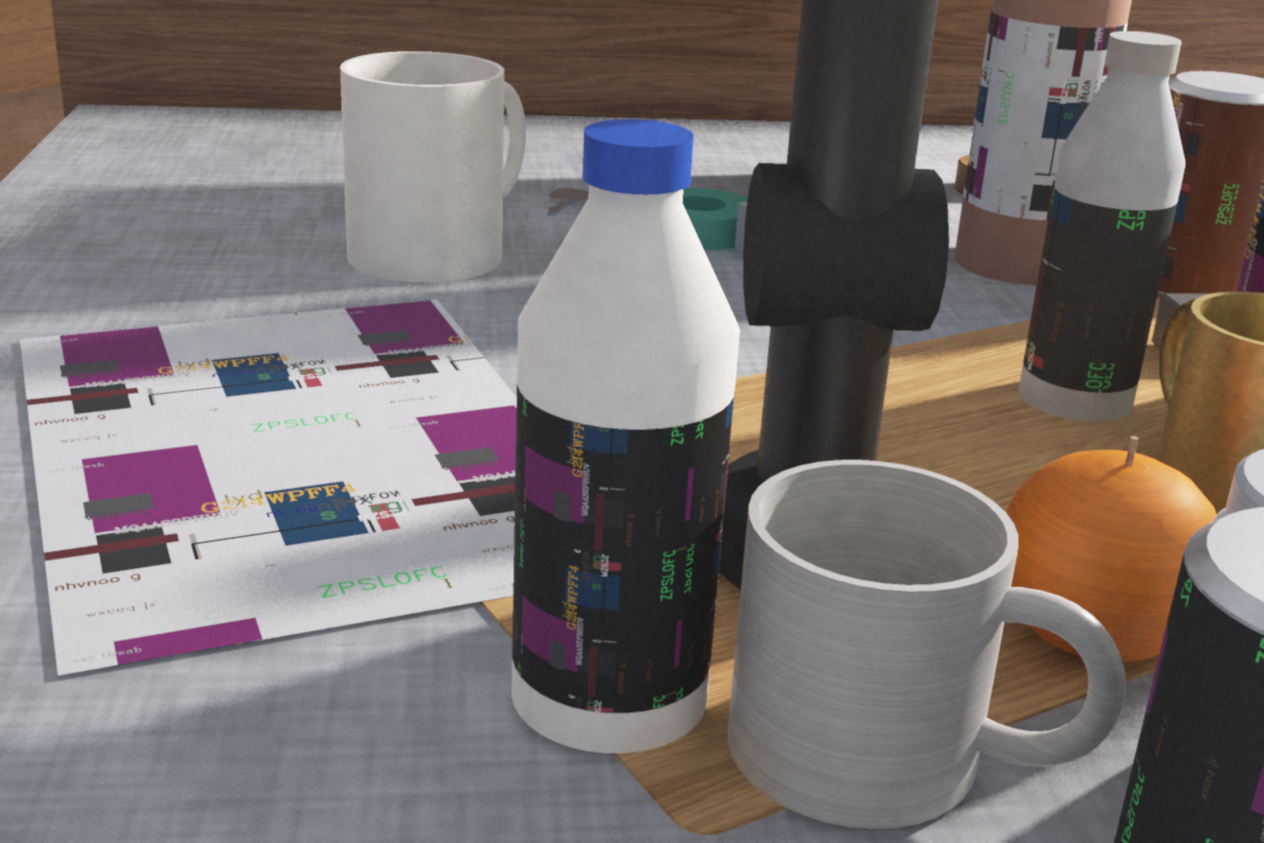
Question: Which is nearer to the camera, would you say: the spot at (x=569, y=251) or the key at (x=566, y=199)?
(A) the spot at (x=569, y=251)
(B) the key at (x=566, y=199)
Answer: (A)

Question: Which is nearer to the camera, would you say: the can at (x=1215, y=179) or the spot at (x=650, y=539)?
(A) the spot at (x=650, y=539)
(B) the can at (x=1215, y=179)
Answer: (A)

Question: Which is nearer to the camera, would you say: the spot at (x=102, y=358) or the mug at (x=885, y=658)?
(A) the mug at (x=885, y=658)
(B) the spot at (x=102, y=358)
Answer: (A)

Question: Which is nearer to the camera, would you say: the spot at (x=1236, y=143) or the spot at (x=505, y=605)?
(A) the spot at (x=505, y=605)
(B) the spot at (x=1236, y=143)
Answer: (A)

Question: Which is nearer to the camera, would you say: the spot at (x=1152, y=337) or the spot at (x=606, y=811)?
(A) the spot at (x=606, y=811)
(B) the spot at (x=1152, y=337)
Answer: (A)

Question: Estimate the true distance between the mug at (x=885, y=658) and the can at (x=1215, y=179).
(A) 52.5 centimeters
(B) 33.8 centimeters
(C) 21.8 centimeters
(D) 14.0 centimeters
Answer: (A)

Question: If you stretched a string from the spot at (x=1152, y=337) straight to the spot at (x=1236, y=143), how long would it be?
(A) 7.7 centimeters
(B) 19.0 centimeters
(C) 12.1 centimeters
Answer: (C)

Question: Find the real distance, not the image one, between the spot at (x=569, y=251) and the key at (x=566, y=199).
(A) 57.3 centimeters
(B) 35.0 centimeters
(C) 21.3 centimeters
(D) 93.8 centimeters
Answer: (A)

